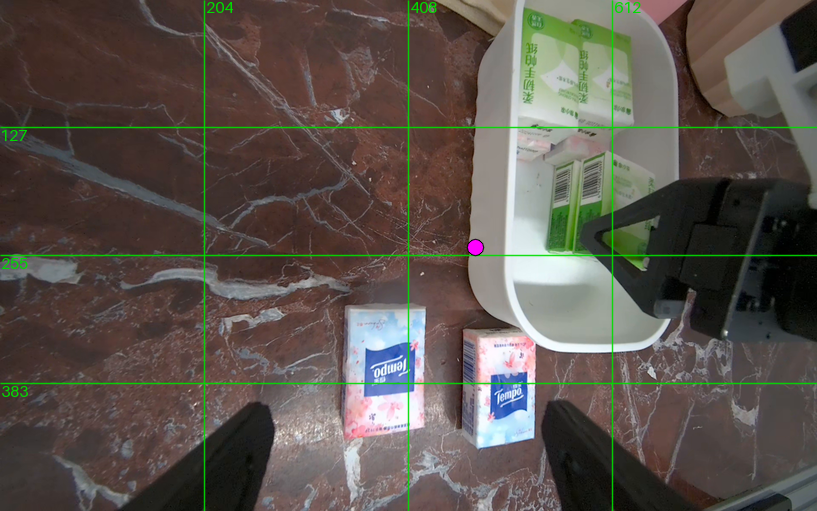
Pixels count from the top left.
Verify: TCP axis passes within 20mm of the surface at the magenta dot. no
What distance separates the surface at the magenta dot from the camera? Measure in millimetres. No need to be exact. 212mm
